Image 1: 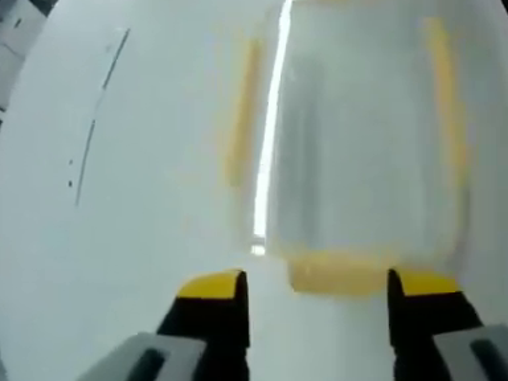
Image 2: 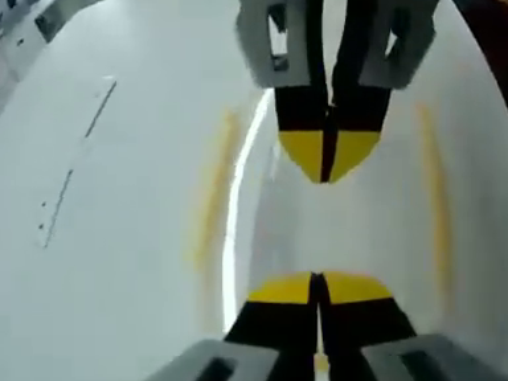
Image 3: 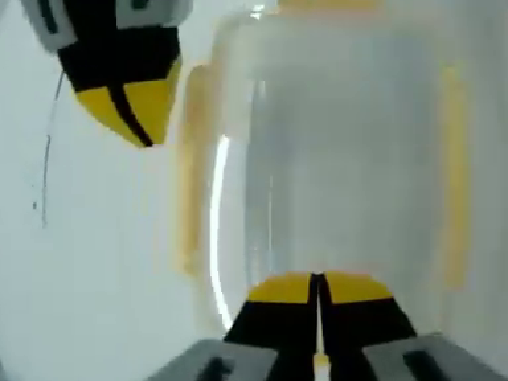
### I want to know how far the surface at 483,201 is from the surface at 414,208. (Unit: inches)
2.4 inches.

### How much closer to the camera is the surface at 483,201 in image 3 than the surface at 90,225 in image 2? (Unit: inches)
5.1 inches.

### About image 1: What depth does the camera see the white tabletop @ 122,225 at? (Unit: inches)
12.3 inches.

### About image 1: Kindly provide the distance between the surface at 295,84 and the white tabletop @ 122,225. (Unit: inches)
10.1 inches.

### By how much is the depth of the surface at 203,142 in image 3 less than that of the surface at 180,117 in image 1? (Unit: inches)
2.9 inches.

